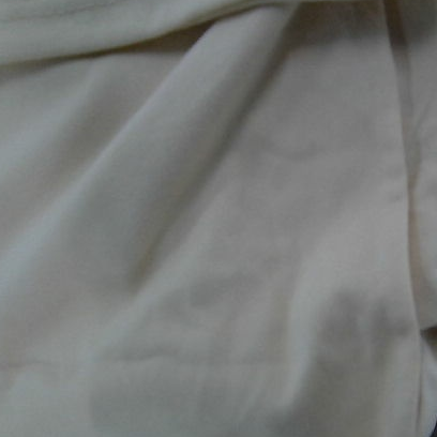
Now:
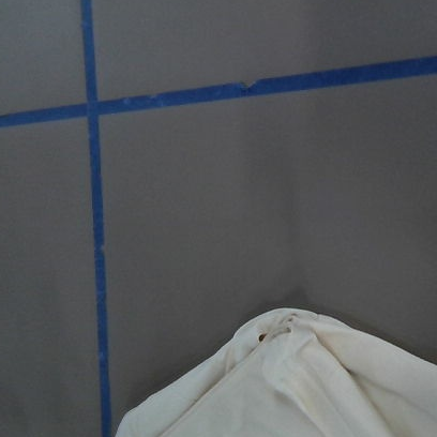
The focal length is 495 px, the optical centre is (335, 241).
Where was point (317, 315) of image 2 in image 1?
out of view
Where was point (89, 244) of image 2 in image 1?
out of view
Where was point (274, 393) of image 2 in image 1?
out of view
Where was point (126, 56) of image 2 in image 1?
out of view
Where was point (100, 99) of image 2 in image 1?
out of view
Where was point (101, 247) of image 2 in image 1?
out of view
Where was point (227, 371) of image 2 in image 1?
out of view
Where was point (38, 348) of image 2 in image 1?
out of view
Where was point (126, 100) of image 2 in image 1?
out of view
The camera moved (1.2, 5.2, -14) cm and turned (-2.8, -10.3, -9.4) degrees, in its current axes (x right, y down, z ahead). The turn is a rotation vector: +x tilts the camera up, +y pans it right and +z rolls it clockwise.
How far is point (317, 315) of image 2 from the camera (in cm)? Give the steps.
In image 1: out of view, so can't triangulate
Estimated depth ≈ 31.3 cm
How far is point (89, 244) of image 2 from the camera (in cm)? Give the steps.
In image 1: out of view, so can't triangulate
Estimated depth ≈ 37.3 cm
